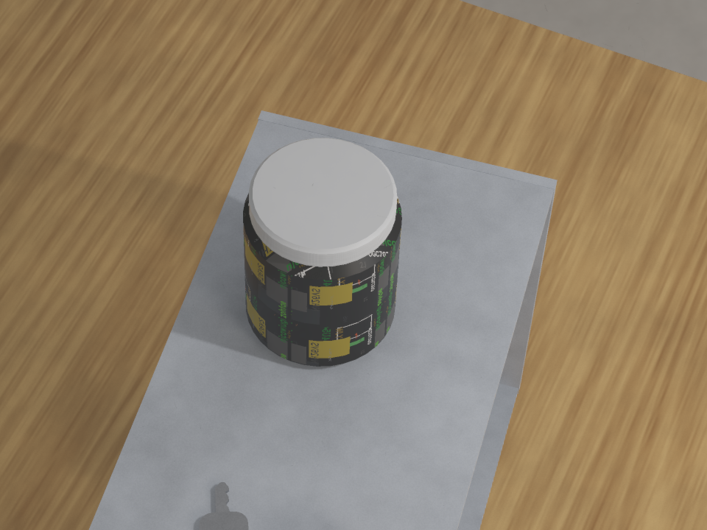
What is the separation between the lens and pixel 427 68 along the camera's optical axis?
60.79 inches

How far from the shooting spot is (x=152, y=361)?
1.372 meters

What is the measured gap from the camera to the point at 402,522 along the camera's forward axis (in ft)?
3.407

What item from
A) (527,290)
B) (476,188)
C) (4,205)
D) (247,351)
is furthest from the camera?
(4,205)

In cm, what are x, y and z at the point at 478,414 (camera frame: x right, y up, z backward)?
(7.0, -8.4, -108.0)

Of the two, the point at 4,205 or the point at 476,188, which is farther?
the point at 4,205

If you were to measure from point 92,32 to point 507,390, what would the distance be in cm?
46.8

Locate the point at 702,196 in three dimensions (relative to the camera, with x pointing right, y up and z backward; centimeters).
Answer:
(26.6, 5.2, -147.4)

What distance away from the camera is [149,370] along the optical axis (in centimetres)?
136.7

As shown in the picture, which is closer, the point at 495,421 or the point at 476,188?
the point at 476,188

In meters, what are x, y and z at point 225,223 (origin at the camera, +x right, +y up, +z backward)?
(-0.076, 0.025, -1.155)

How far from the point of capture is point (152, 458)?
1058 mm

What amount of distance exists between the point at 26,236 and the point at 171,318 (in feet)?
0.435

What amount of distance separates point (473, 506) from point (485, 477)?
24 mm

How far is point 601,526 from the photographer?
1303mm

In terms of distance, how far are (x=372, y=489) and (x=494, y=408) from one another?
311mm

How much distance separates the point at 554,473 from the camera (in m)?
1.327

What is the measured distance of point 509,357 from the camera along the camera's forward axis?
1.331 m

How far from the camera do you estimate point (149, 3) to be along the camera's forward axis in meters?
1.578

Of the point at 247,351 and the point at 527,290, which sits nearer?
the point at 247,351

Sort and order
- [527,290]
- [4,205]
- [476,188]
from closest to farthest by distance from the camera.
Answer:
[476,188] < [527,290] < [4,205]

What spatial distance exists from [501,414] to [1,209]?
40.9 centimetres

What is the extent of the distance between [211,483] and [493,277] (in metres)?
0.213
